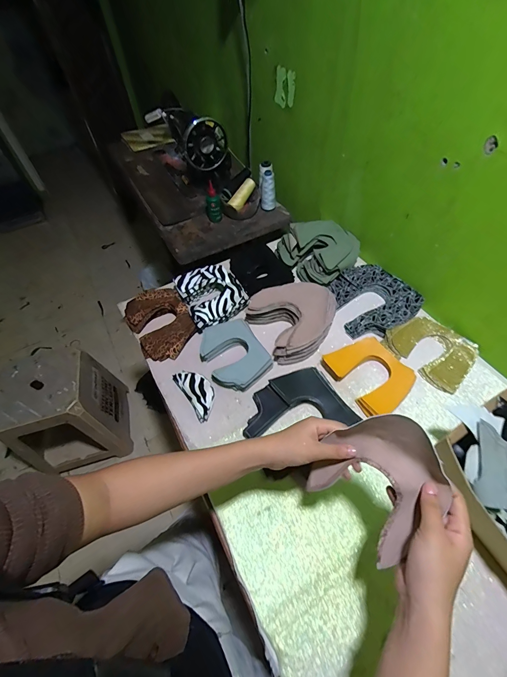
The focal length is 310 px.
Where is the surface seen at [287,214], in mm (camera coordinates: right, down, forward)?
(104, -384, 959)

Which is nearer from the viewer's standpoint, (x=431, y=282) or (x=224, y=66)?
(x=431, y=282)

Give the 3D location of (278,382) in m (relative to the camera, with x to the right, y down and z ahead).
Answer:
(0.047, 0.084, 0.592)

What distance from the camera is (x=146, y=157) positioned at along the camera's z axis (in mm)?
1143

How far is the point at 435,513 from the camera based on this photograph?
306 millimetres

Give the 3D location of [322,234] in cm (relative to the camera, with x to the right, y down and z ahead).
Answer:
(17.5, -26.2, 78.1)

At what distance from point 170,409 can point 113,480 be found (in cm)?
27.0

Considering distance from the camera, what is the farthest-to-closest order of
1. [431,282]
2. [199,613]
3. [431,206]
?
[431,282], [431,206], [199,613]

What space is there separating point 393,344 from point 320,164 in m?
0.502

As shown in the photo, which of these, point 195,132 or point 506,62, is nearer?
point 506,62

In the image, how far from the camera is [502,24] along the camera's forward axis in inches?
15.76

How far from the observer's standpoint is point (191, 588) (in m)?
0.444

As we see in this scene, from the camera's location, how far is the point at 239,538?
0.478 meters

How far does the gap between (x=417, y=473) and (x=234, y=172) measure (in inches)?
38.05

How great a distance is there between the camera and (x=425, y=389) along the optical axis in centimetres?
60.3

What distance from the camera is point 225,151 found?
2.995ft

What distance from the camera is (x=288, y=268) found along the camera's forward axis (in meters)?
0.799

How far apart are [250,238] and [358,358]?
1.654 ft

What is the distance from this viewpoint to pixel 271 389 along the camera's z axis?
0.599 metres

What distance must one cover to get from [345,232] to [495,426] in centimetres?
53.8

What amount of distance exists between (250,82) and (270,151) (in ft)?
0.586

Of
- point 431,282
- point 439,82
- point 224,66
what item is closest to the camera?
point 439,82

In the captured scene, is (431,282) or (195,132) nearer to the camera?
(431,282)
